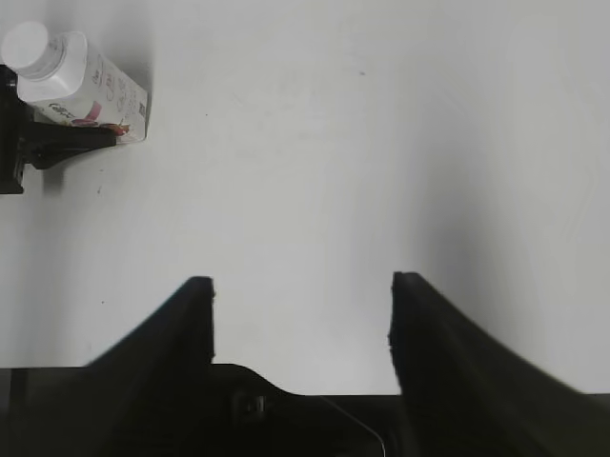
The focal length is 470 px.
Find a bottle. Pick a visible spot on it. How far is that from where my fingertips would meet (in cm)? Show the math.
Where the fingertips would meet: pixel (302, 309), depth: about 12.1 cm
Bottle: pixel (67, 80), depth: about 35.2 cm
Forward = object depth - fingertip depth = 35.2 - 12.1 = 23.1 cm
Right of the fingertips: about -17.8 cm
Down from the fingertips: about -12.3 cm
Straight-line distance = sqrt(forward^2 + right^2 + down^2) = sqrt(23.1^2 + (-17.8)^2 + (-12.3)^2) = 31.7 cm
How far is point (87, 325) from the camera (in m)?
0.414
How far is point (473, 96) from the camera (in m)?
0.397
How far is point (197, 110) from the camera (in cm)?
44.6
